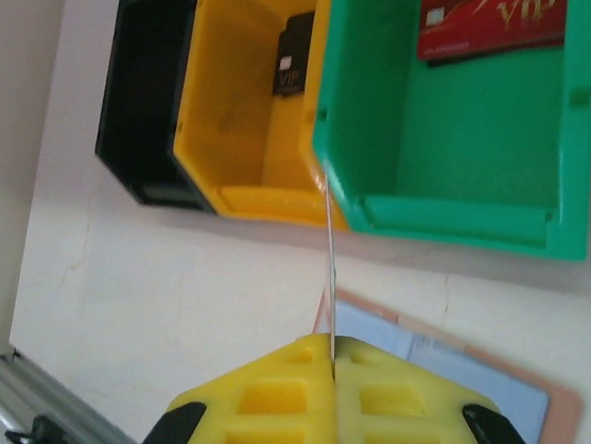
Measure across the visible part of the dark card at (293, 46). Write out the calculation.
Actual size ≈ 6.4 cm
Opposite edges: (287, 97), (298, 15)
Size in the image = √((298 - 287)² + (97 - 15)²) = 83 px
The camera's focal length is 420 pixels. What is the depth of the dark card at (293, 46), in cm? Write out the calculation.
Distance from the camera = focal length · actual size / size in the image = 420 · 6.4 / 83 = 32.4 cm
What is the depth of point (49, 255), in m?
0.575
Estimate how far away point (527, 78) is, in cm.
22.6
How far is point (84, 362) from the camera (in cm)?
48.2
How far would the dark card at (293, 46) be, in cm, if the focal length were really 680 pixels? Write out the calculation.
Distance from the camera = focal length · actual size / size in the image = 680 · 6.4 / 83 = 52.4 cm
